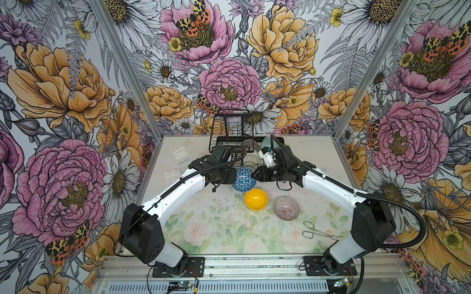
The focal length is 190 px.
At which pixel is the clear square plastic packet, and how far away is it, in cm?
(182, 156), 112.0 cm
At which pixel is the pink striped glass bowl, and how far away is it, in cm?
(285, 208), 90.7 cm
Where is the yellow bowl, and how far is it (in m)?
(256, 199), 0.921 m
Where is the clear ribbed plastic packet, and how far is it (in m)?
(173, 172), 1.060 m
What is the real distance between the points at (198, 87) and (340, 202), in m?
0.87
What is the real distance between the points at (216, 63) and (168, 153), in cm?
58.7
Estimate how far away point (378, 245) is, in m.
0.45
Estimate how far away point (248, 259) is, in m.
0.79
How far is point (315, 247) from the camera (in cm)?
80.9
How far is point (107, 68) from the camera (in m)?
0.79
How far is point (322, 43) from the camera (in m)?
0.86
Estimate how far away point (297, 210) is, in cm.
86.2
